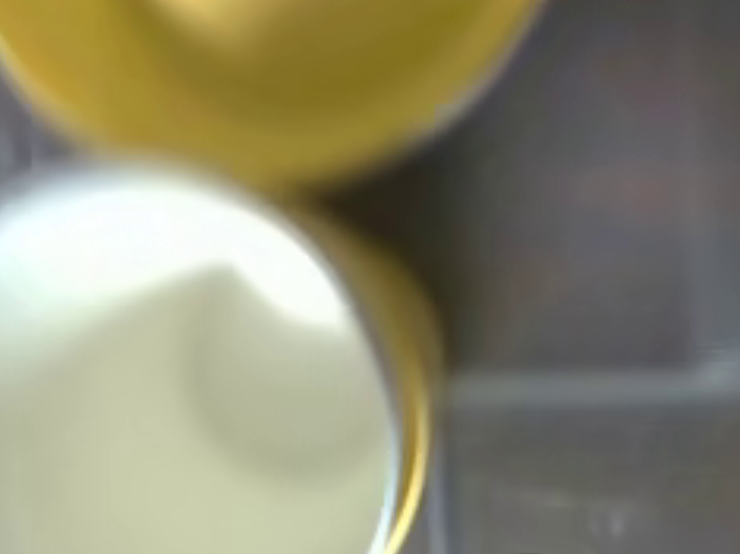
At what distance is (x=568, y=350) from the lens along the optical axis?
239 mm

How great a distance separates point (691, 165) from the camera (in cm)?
23.3

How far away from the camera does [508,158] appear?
0.24 metres

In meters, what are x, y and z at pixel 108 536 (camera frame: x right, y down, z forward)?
(-0.055, 0.055, 0.210)

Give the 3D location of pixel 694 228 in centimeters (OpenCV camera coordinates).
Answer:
(6.9, -1.1, 23.3)

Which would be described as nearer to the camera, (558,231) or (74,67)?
(74,67)

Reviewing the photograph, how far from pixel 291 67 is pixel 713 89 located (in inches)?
3.59

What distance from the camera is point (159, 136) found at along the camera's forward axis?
197 mm

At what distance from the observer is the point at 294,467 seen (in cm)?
24.1

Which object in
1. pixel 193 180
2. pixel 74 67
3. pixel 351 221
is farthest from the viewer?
pixel 351 221

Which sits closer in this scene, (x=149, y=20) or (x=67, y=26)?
(x=67, y=26)

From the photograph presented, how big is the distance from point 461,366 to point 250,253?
0.185 feet

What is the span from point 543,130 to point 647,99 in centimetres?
2.3

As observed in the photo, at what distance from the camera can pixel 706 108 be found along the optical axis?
0.23 m

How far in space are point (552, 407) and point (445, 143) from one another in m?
0.07

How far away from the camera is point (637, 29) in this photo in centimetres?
23.4

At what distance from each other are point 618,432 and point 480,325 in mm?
38

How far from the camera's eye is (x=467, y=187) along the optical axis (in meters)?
0.24

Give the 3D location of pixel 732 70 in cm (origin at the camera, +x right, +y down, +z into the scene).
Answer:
(7.6, -4.4, 23.1)

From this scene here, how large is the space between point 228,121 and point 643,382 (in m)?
0.11

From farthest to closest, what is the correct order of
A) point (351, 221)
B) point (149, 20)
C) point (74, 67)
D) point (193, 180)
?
point (351, 221) → point (149, 20) → point (74, 67) → point (193, 180)

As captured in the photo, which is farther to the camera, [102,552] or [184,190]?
[102,552]

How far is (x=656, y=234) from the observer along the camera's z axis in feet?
0.77
